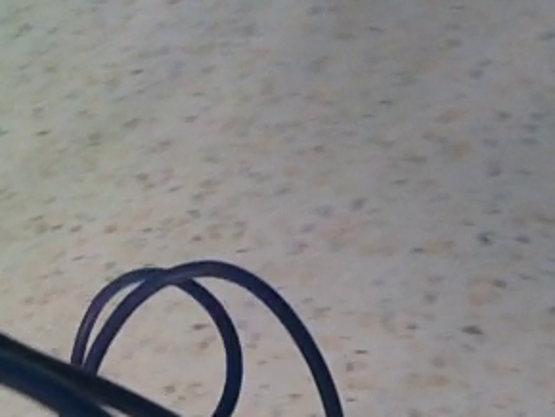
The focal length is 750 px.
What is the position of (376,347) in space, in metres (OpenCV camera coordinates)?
(0.026, 0.036, 0.191)

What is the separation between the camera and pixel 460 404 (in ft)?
0.59

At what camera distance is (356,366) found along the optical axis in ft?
0.64

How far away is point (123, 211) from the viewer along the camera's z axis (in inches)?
9.09

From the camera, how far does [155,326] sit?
8.83 inches

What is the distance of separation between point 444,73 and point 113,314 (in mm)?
116

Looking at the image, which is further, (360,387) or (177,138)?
(177,138)

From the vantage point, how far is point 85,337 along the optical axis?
9.14 inches

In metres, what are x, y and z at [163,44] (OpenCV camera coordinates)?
(-0.033, -0.048, 0.226)

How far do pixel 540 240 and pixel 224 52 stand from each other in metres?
0.10

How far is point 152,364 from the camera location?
0.22 meters

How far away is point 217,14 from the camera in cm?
21.7

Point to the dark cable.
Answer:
(22,356)

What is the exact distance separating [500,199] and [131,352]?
0.12 m

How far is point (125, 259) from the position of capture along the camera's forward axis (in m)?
0.23

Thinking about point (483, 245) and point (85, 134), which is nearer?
point (483, 245)

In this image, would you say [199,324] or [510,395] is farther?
[199,324]

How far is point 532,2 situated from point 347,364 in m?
0.10
